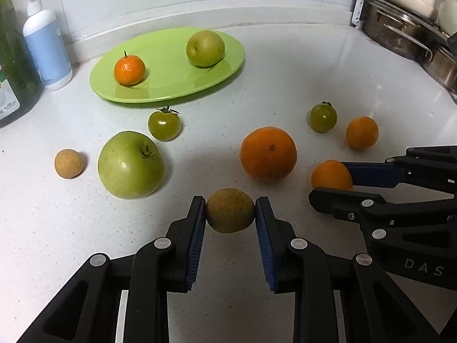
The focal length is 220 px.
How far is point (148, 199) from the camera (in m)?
0.157
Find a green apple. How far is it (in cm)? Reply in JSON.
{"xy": [130, 164], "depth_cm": 13.0}
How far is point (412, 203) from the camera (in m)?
0.079
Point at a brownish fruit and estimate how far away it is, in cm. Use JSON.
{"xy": [230, 210], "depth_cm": 10.8}
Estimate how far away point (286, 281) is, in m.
0.064
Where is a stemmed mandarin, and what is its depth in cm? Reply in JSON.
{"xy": [129, 69], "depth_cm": 23.1}
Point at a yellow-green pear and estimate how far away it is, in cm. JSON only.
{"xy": [206, 48], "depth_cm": 24.7}
